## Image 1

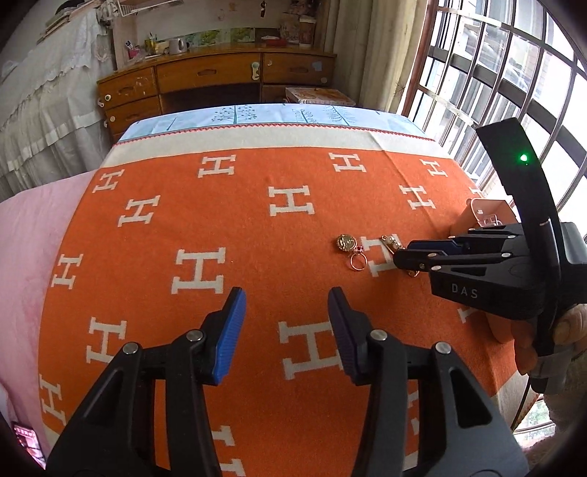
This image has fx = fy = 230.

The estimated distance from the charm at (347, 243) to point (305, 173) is 11.1 cm.
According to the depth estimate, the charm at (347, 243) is 20.5 cm from the camera.
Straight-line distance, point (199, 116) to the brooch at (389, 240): 39.7 cm.
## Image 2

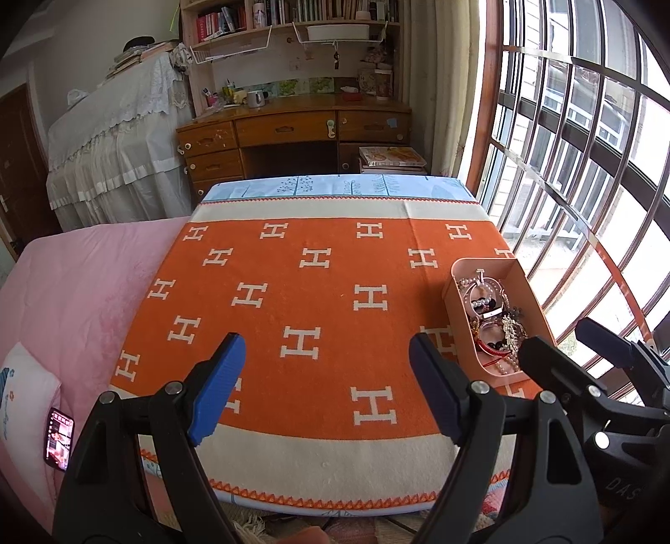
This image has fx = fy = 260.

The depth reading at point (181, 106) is 112.6 cm.
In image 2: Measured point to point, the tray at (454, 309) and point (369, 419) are 17.2 cm apart.
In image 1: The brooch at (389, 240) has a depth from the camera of 21.2 cm.
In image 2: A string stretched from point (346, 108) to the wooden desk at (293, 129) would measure 26.7 cm.
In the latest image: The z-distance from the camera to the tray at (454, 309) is 29.8 cm.
